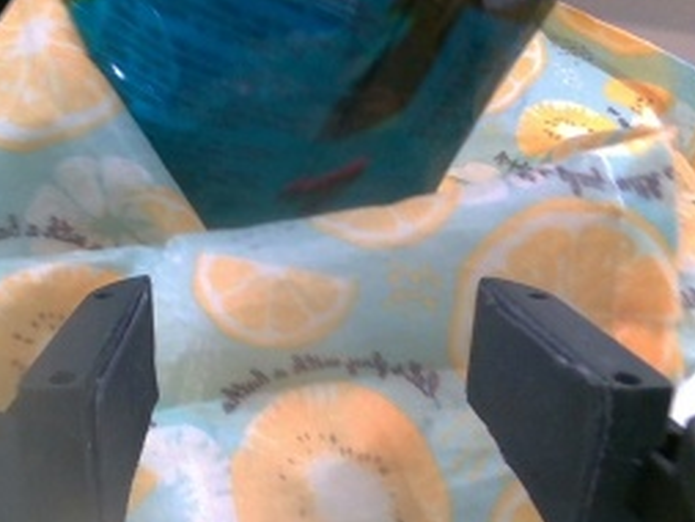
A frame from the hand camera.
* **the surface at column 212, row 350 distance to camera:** 13.6 centimeters
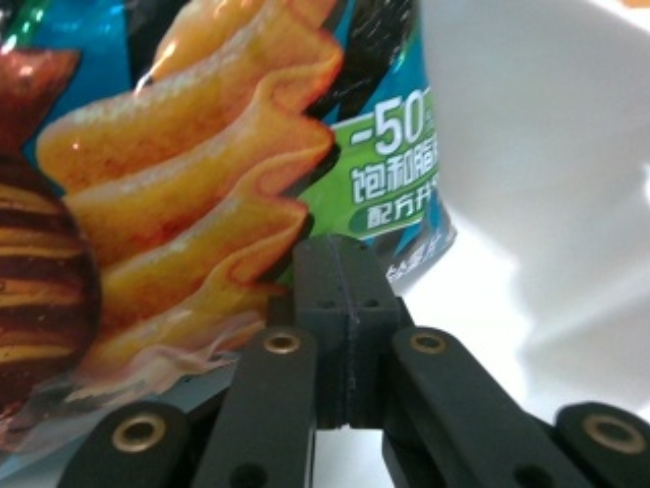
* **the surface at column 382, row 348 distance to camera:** 7.9 centimeters
